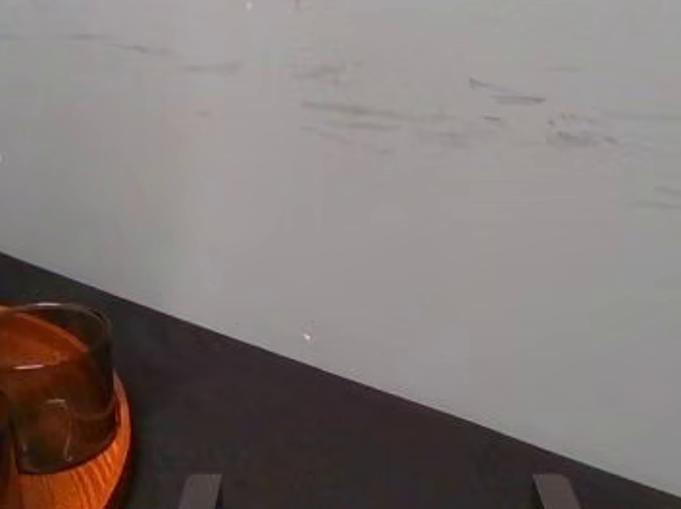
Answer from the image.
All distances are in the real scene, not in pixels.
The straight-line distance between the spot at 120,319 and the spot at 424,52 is 271 millimetres.
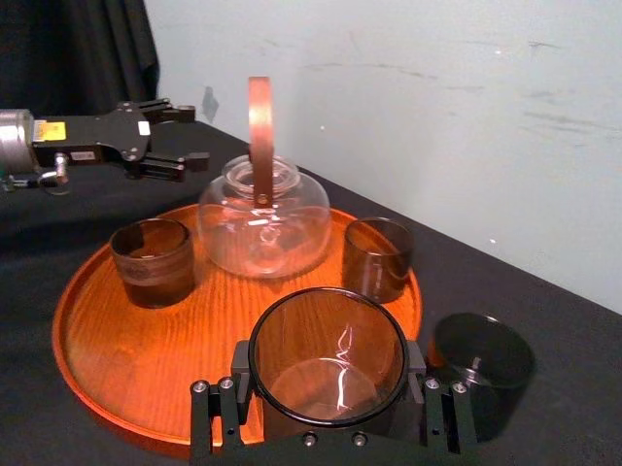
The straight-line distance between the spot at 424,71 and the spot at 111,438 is 453 millimetres.
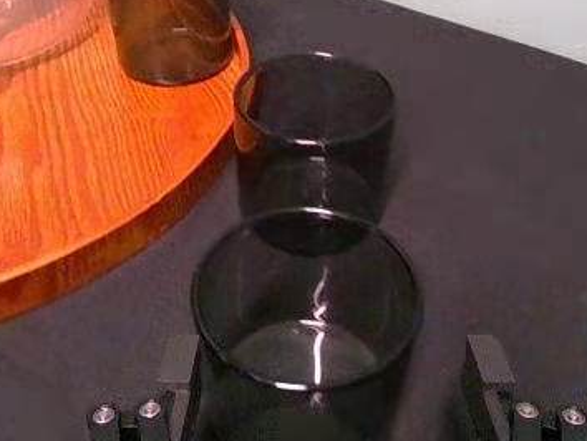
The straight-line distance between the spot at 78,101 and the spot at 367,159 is 174 millimetres.
